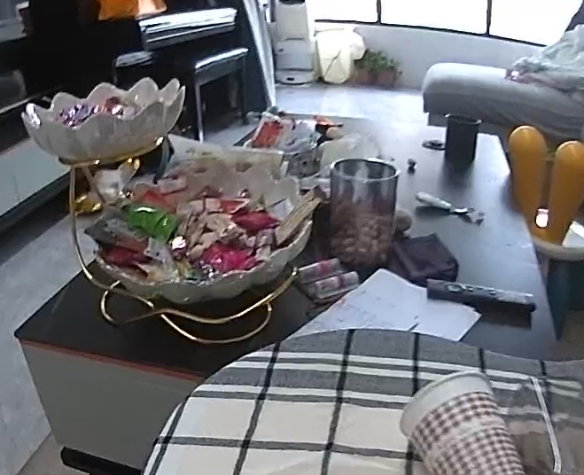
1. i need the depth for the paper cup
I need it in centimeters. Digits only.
31.0
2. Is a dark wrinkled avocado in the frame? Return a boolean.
False
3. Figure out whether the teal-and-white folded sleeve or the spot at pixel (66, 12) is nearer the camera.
Not in this picture
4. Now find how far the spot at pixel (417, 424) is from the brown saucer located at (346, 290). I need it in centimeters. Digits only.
Not in the image
